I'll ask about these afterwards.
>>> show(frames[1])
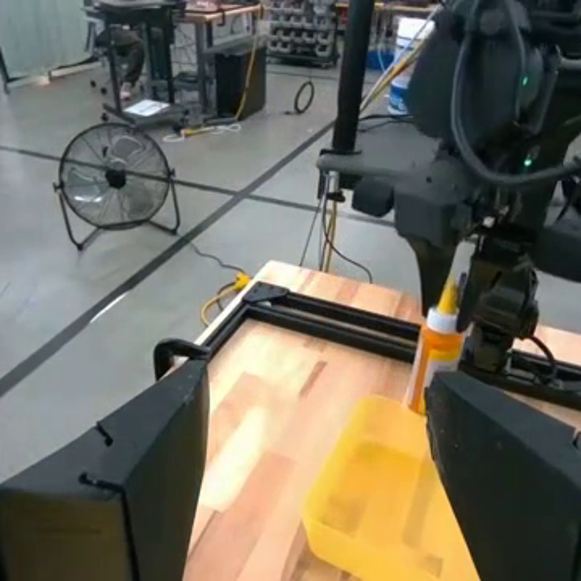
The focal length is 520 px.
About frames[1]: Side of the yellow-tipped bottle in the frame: right.
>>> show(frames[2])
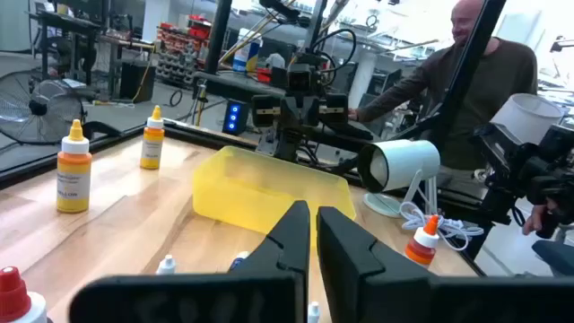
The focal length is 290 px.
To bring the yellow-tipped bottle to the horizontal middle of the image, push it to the right.
